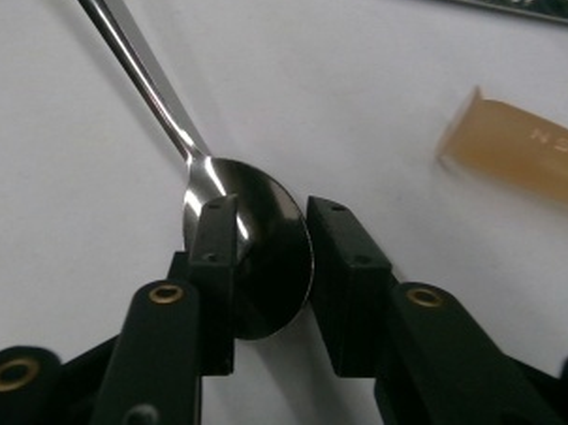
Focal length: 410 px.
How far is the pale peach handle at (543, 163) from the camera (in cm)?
10.1
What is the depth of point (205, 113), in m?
0.133
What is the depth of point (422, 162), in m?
0.117
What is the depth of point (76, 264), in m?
0.119
